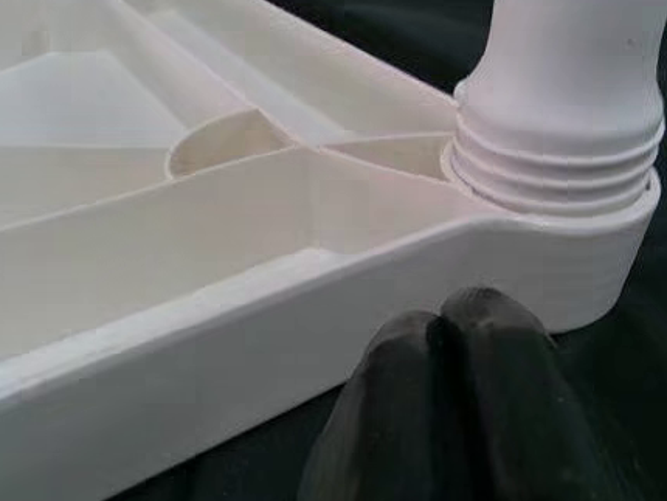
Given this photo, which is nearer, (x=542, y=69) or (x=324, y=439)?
(x=324, y=439)

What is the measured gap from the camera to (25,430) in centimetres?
10.3

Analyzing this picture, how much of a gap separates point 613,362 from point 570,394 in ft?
0.314

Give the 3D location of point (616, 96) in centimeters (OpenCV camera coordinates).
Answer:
(5.8, -3.2, 12.5)

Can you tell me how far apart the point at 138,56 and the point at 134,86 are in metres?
0.015

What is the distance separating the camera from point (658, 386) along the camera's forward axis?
0.139 metres

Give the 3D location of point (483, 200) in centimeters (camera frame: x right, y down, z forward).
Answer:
(3.4, -1.1, 14.0)

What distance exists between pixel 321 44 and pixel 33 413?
179mm

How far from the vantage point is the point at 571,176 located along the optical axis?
0.131m

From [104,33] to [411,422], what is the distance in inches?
12.67

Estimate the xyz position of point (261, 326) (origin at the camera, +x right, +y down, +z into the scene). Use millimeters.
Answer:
(-13, 14, 115)

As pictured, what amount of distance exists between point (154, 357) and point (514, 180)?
0.082 meters

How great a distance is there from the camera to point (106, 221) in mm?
148

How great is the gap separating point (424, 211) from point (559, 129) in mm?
37

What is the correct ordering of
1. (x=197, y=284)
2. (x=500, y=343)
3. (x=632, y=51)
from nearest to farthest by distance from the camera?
(x=500, y=343) < (x=632, y=51) < (x=197, y=284)

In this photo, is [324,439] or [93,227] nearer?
[324,439]

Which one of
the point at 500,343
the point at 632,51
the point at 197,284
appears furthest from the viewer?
the point at 197,284

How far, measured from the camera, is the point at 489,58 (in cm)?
13.7

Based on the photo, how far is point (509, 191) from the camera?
0.448 ft

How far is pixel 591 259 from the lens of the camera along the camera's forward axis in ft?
0.461

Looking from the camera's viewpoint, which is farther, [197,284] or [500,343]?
[197,284]

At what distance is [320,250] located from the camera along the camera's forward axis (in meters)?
0.178

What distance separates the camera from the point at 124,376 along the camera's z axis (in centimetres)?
10.7
